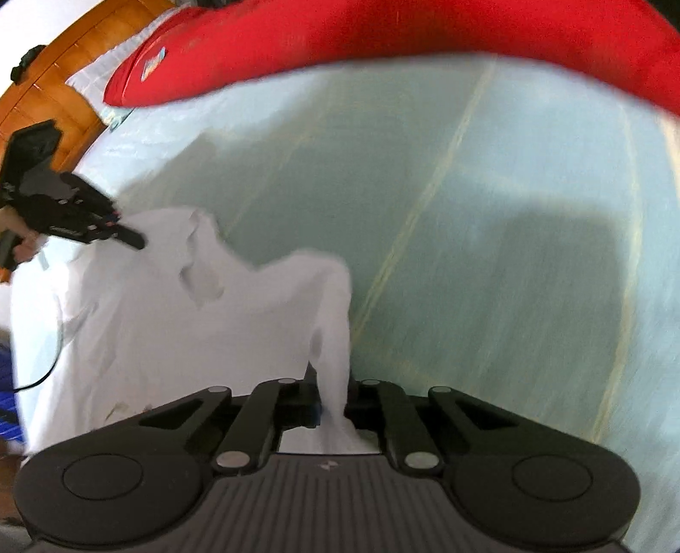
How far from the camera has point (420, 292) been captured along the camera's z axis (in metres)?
0.17

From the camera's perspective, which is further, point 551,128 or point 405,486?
point 551,128

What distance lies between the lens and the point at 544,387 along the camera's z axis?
0.12 m

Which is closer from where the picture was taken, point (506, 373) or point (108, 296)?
point (506, 373)

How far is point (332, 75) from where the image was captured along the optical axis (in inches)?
12.74

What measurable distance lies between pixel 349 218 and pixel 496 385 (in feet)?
0.44

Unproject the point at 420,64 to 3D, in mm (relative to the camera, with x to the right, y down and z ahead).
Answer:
(85, -223, 275)

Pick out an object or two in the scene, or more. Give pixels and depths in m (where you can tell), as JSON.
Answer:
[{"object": "sheet", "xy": [511, 212], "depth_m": 0.167}, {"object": "white pillow", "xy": [103, 62]}, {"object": "large red cushion", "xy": [383, 36], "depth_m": 0.296}]

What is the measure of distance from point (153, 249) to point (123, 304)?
6.2 cm

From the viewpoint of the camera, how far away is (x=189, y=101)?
523 mm

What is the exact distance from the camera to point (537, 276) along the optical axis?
0.14 m

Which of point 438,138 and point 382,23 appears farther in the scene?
point 382,23

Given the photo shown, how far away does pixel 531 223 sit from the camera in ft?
0.52

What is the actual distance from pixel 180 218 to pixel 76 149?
47.36 inches

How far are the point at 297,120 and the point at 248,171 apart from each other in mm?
74

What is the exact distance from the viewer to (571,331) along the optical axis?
0.13 m

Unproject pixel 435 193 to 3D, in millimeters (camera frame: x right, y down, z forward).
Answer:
(60, -53, 191)

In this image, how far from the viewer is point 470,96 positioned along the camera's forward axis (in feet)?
0.74
